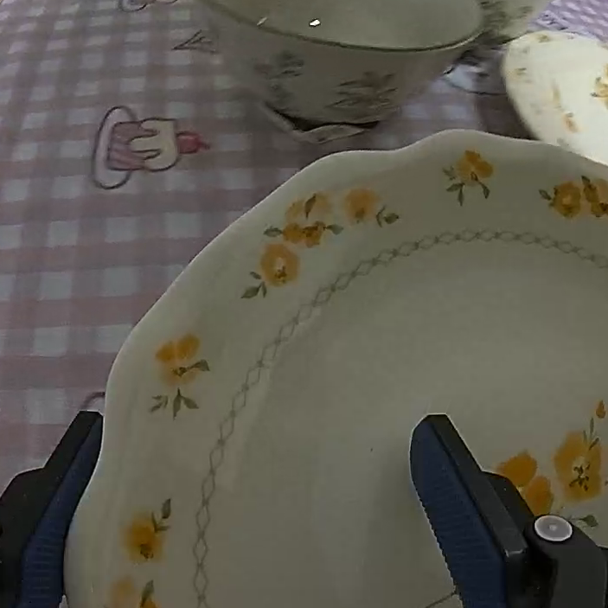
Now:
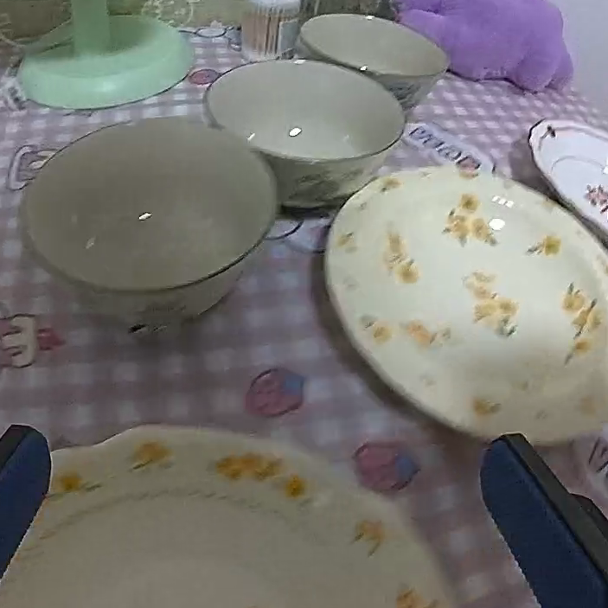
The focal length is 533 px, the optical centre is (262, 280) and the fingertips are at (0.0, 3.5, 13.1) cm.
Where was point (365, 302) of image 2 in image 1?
[552, 128]
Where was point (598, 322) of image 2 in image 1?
out of view
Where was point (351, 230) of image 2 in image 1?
[523, 66]
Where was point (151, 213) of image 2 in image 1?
[320, 15]
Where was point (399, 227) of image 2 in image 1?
[557, 79]
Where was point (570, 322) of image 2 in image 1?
out of view
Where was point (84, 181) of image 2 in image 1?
out of view
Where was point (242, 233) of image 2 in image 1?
[432, 38]
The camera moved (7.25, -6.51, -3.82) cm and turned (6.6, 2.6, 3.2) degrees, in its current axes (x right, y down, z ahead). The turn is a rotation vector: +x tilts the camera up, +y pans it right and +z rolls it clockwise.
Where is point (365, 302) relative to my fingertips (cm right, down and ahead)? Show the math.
In image 1: (552, 128)
Lens distortion: too large to triangulate
Depth ≈ 27.0 cm
Right of the camera = (x - centre x) · depth / focal length = (365 - 262) · 27.0 / 533 = 5.2 cm
Down from the camera = (y - centre y) · depth / focal length = (302 - 280) · 27.0 / 533 = 1.1 cm
Offset = (right, down, depth) - fingertips = (5.2, 1.1, 27.0) - (0.0, 3.5, 13.1) = (5.2, -2.4, 13.9) cm
Between the fingers? no
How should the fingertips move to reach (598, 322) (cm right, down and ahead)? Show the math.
In image 1: out of view, so can't triangulate
Depth ≈ 28.4 cm
Right of the camera ≈ 21.0 cm
Down from the camera ≈ 2.6 cm
Offset = (right, down, depth) - fingertips = (21.0, 2.6, 28.4) - (0.0, 3.5, 13.1) = (21.0, -0.9, 15.3) cm
Between the fingers? no
